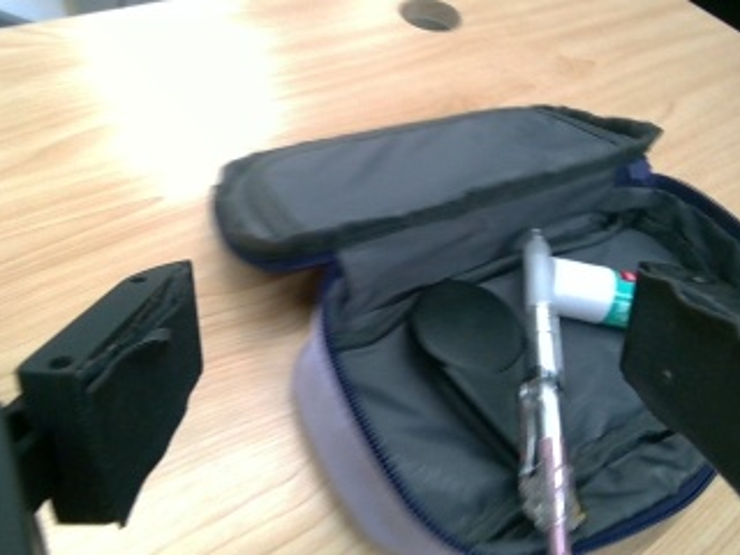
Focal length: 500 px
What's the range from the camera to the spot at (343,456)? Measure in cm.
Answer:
~17.0 cm
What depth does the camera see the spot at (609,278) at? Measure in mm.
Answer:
~221 mm
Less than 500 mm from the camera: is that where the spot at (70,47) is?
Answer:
Yes
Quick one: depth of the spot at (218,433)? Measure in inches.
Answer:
~7.6 in
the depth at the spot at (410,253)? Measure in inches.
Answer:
~8.6 in
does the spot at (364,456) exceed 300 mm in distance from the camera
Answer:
No
